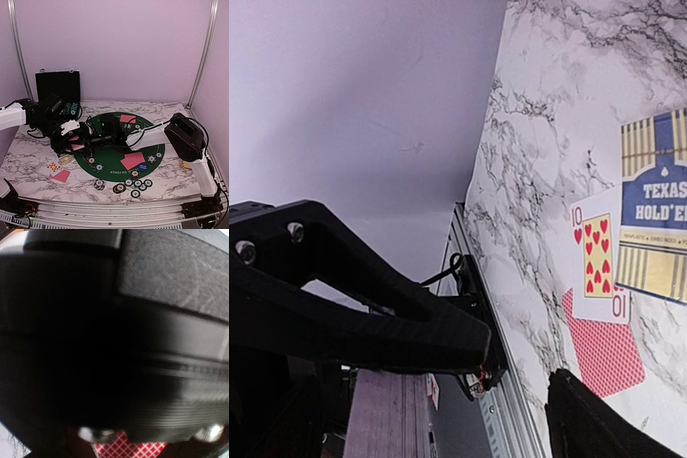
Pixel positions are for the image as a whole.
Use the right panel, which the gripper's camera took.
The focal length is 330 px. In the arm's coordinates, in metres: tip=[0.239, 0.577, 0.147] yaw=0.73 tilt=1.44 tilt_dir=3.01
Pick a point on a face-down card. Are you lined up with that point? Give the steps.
Face-down card: pixel (608, 354)
Where the gripper would land if lowered straight down: (436, 393)
Error right in the image: about -0.072 m (measured parallel to the ground, though from here the point appears right of the landing spot)
Error up in the image: about 0.004 m
Image right, in the arm's axes = (cos(yaw), sin(yaw)) = (cos(0.73), sin(0.73)) = (0.745, 0.667)
Image up, in the arm's axes = (-sin(yaw), cos(yaw)) = (-0.667, 0.745)
Move = error right * image right + error up * image up = -0.072 * (0.745, 0.667) + 0.004 * (-0.667, 0.745) = (-0.056, -0.045) m
Goal = tip + move = (0.239, 0.577) + (-0.056, -0.045) = (0.183, 0.532) m
Length of the move = sqrt((-0.056)^2 + (-0.045)^2) = 0.072 m
Lined up (within 0.02 m)? 0.072 >= 0.02, so no
